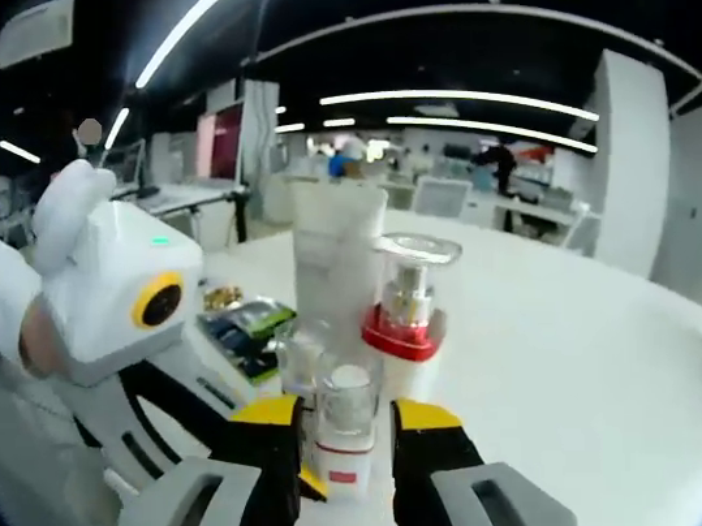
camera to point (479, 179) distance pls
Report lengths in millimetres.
I'd say 3247 millimetres.

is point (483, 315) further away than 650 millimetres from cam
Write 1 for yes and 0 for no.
0

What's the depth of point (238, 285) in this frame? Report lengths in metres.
Its depth is about 0.442 metres.

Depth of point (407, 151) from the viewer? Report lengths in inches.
Estimated at 183.4 inches.

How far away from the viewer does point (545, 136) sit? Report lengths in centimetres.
Its depth is about 388.3 centimetres.

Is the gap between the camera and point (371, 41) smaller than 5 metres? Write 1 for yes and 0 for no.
1

